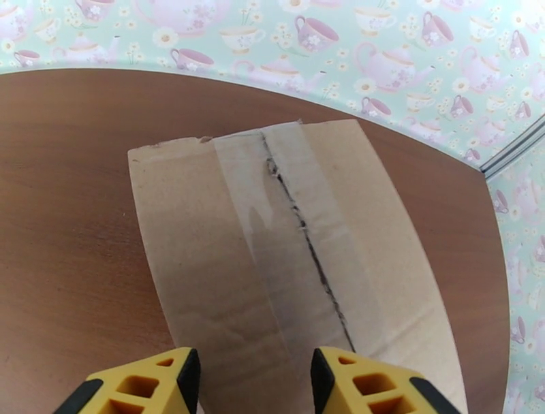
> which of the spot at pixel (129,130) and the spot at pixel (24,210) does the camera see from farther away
spot at pixel (129,130)
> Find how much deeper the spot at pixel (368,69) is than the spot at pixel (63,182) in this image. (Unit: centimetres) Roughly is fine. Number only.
12
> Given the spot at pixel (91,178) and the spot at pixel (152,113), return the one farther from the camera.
spot at pixel (152,113)
